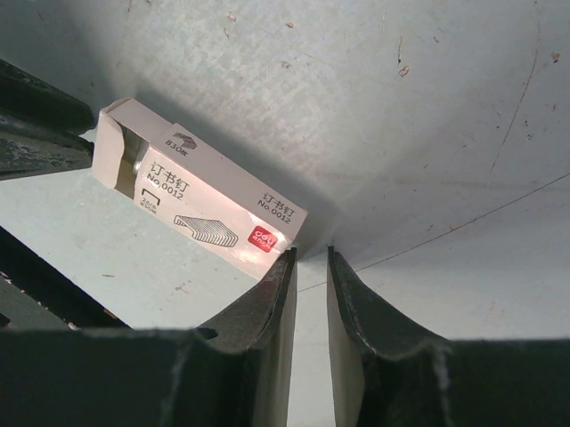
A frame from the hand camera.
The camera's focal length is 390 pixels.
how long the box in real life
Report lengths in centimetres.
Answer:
7.0
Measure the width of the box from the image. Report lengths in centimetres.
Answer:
3.0
